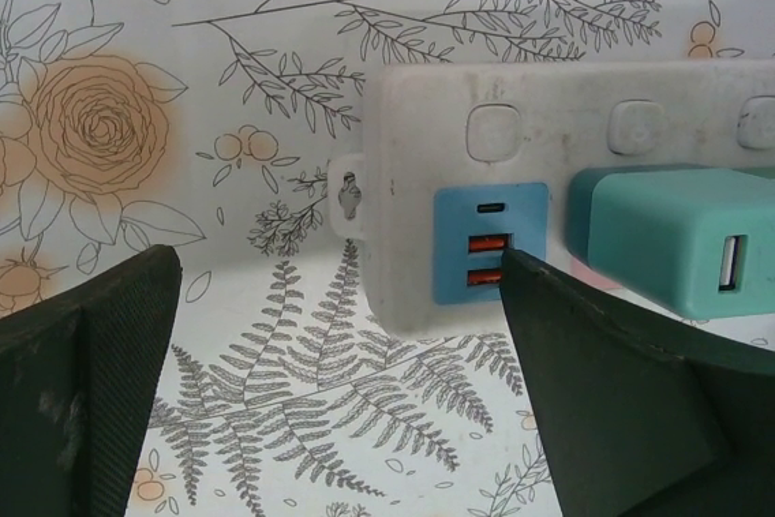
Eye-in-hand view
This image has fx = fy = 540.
If the white power strip at column 442, row 124's image x-coordinate (increasing rightward) were mistakenly reported using the teal plug at column 685, row 236's, would the value be too large or too small? too large
Would a hand coming straight in from the right edge of the frame pass the white power strip at column 442, row 124's horizontal position before reaching the teal plug at column 685, row 236's? no
